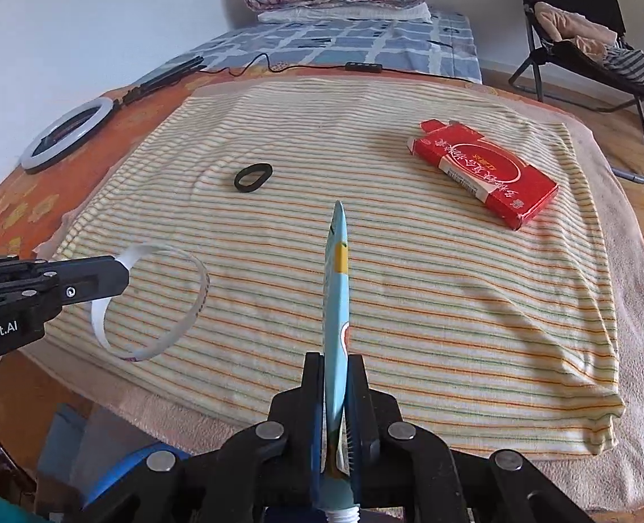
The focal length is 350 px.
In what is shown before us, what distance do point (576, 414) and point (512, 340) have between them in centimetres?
7.2

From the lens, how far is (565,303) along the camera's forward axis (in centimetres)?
21.9

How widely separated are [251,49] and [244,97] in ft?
1.76

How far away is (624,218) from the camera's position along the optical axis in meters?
0.28

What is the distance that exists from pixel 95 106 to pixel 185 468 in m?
0.84

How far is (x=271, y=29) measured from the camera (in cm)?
108.4

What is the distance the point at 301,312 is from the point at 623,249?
320 millimetres

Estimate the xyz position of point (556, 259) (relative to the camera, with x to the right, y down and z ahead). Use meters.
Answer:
(0.197, -0.003, 0.247)

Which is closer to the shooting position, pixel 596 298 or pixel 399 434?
pixel 399 434

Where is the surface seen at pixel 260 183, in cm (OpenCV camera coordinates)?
(-5.9, -7.6, 33.0)

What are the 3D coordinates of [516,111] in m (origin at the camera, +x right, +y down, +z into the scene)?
(0.276, -0.217, 0.411)

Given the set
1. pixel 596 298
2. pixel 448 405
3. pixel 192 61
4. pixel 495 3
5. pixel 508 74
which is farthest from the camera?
pixel 508 74

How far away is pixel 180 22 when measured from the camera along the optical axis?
3.224 feet

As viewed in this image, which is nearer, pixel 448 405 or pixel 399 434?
pixel 399 434

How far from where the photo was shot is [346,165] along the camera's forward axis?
341mm

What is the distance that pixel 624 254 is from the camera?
0.820ft

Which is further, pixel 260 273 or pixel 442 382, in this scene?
pixel 260 273

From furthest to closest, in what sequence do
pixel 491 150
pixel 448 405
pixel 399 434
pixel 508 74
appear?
1. pixel 508 74
2. pixel 491 150
3. pixel 448 405
4. pixel 399 434

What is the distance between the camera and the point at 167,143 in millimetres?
423

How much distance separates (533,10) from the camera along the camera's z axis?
0.94 metres

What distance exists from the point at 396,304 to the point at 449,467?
0.17m

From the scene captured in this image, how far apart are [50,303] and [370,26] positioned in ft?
4.07

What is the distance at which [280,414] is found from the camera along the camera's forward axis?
85 millimetres
